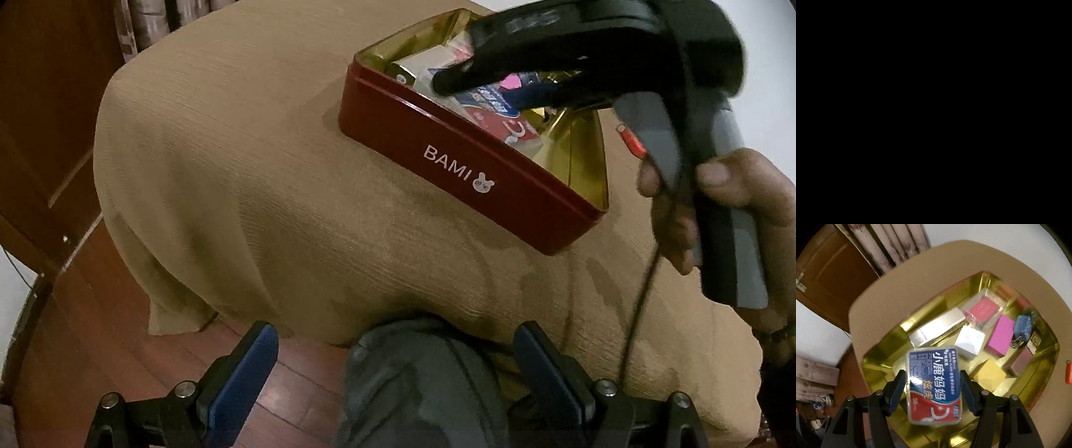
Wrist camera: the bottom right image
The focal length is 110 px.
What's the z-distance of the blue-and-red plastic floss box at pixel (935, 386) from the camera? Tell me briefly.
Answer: Looks like 0.106 m.
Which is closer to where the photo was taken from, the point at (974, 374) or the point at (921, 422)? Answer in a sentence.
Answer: That's the point at (921, 422).
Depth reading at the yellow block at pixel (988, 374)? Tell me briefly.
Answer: Somewhere near 0.125 m.
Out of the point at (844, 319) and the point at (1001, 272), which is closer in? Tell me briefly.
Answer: The point at (1001, 272), I think.
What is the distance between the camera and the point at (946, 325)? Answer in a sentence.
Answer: It's about 0.172 m away.
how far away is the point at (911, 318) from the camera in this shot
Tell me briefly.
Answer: Roughly 0.155 m.
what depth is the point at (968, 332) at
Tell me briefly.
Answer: Maybe 0.150 m.
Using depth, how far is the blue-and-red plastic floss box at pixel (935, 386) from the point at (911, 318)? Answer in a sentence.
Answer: The distance is about 0.102 m.
